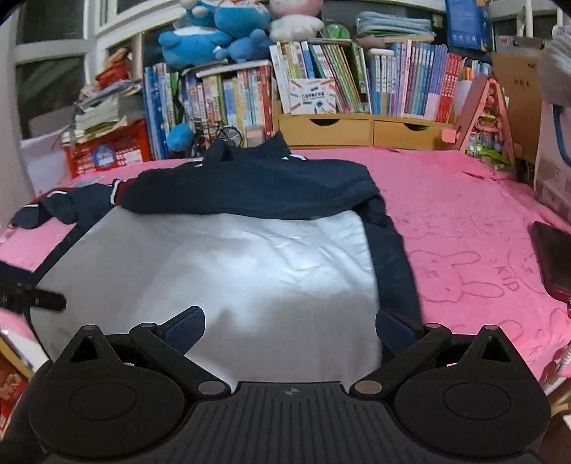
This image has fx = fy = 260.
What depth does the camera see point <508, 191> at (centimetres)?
About 38.3 centimetres.
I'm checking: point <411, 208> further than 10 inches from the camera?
Yes.
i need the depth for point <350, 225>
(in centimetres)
The camera is 27.0 centimetres from point <350, 225>.
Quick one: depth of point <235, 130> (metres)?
The camera is 0.670 metres from point <235, 130>.
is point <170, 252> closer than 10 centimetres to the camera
No.
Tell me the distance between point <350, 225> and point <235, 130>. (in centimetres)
I get 53.7 centimetres.
